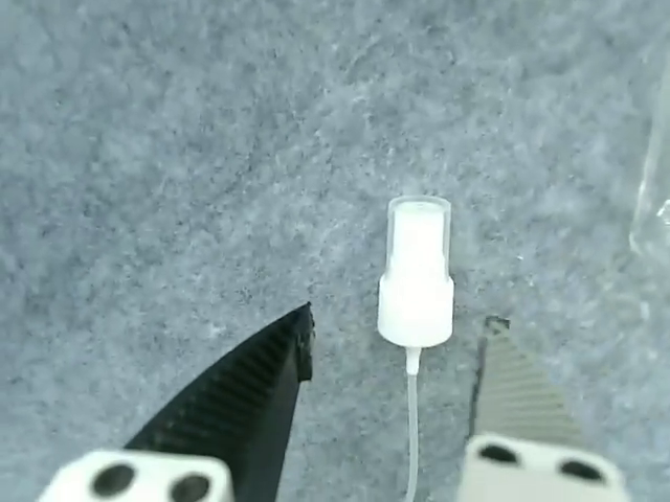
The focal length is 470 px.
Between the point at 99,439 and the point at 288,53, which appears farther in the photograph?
the point at 99,439

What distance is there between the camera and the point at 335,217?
5.68 inches

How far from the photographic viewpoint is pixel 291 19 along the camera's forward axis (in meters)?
0.121

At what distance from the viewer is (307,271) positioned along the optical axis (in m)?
0.153

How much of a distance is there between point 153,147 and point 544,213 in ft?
0.382

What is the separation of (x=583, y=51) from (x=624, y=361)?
0.104 metres

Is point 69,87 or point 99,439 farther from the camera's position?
point 99,439

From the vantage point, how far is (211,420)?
89mm

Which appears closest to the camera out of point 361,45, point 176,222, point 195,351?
point 361,45

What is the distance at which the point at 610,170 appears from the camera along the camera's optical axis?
0.445 ft

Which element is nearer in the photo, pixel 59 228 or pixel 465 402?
pixel 59 228

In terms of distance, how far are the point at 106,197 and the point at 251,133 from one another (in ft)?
0.162

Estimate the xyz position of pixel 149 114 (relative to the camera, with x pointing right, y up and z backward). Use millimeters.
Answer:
(-52, 38, -132)

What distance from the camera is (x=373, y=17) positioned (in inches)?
4.74

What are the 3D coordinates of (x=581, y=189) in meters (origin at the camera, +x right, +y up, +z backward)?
(0.072, 0.017, -0.138)

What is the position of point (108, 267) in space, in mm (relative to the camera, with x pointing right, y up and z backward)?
(-73, -6, -153)

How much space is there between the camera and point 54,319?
0.163 meters

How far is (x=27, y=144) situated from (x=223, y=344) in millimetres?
86

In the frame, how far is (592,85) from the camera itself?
0.413 feet

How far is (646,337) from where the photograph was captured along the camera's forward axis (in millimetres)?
158

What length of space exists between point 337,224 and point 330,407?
0.074 metres

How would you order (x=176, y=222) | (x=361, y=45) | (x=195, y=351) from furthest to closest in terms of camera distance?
(x=195, y=351)
(x=176, y=222)
(x=361, y=45)

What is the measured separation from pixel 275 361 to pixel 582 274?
4.01 inches
